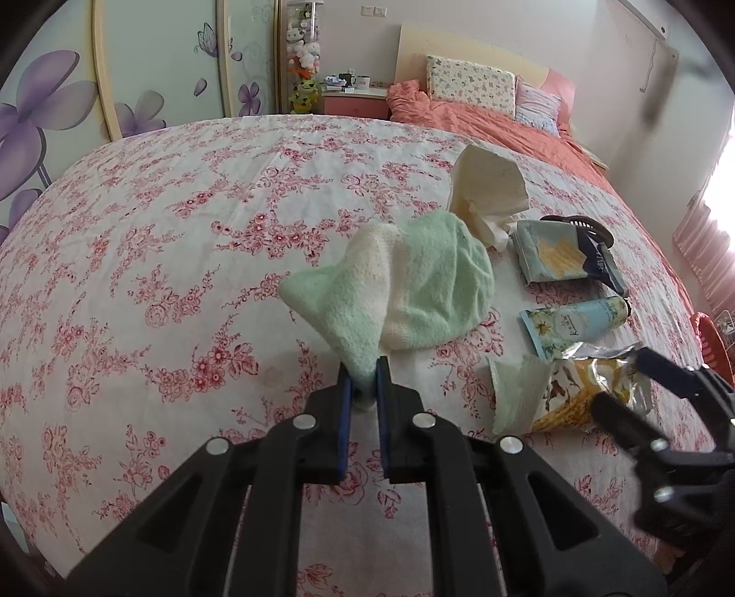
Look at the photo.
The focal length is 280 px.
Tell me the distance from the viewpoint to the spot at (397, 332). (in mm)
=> 128 millimetres.
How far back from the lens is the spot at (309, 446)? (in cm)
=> 6.9 centimetres.
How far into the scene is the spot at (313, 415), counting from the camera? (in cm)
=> 7.6 centimetres.
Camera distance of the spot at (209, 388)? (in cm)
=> 11.6 centimetres.
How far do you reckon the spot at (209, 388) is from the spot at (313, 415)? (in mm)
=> 73 millimetres.
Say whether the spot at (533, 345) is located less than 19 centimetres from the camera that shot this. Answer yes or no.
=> Yes.
